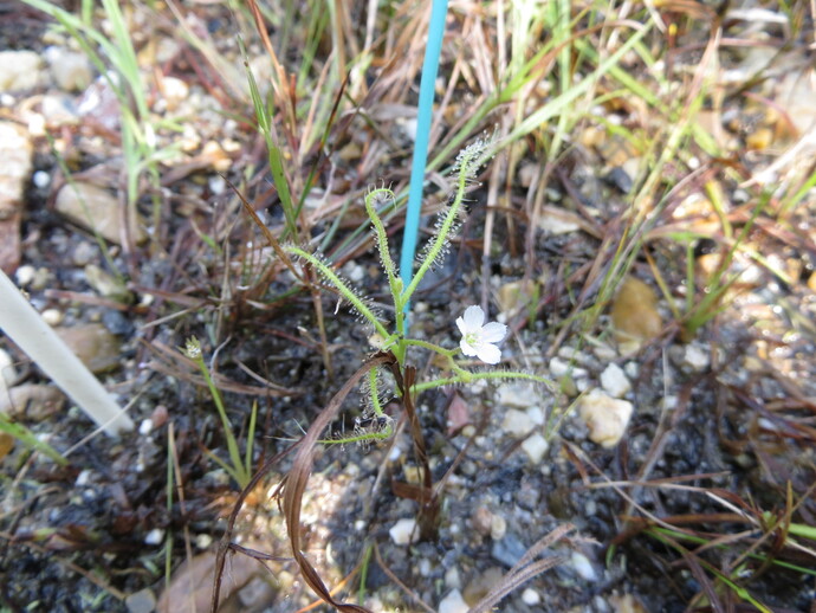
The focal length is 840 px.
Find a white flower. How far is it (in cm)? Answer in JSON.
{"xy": [480, 335], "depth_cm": 15.8}
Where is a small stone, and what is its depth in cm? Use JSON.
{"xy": [96, 211], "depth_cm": 22.3}
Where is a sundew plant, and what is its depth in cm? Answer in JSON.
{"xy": [401, 297], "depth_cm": 14.7}
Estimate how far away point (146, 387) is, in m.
0.202
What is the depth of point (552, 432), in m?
0.197
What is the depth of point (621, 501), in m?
0.194
